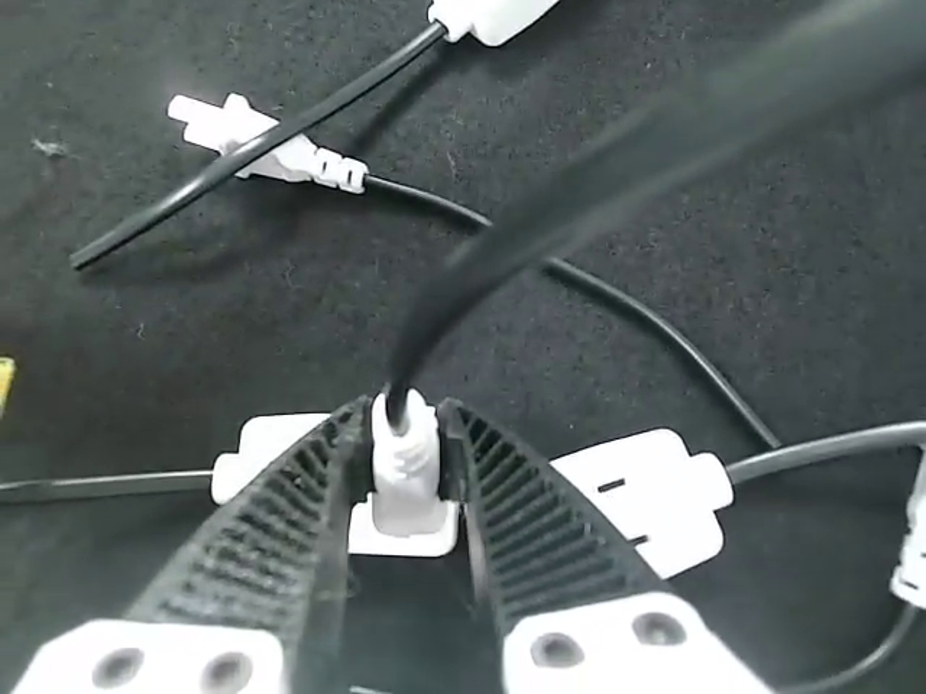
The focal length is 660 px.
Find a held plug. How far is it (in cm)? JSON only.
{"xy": [392, 464], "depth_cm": 11.9}
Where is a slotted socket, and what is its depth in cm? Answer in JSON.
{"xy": [644, 499], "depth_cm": 13.7}
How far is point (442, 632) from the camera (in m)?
0.15
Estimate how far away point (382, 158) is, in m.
0.18
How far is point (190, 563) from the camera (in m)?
0.09
